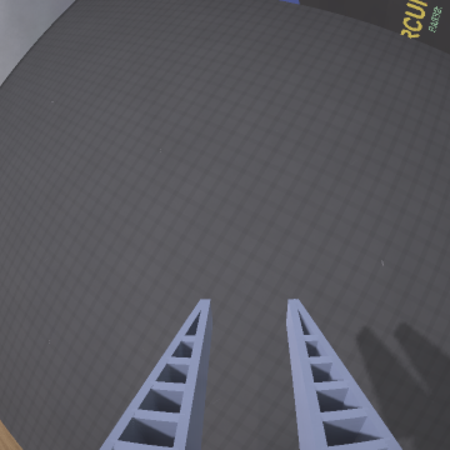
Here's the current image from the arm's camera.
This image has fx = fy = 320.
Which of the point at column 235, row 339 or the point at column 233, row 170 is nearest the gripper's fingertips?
the point at column 235, row 339

